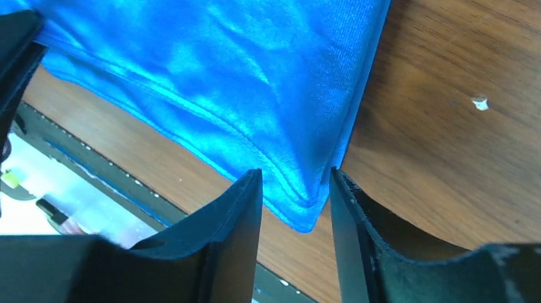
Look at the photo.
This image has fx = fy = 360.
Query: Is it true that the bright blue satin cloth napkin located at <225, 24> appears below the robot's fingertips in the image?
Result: No.
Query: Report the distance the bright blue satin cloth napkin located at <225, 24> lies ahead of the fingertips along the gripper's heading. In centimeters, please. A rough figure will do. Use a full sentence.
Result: The forward distance from the fingertips along the gripper's pointing direction to the bright blue satin cloth napkin located at <225, 24> is 5 cm.
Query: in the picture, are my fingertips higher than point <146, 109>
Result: No.
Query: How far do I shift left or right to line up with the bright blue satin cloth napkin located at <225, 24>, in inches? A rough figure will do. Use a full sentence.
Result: In the left-right direction, the bright blue satin cloth napkin located at <225, 24> is displaced from the claw by 1 in to the left.
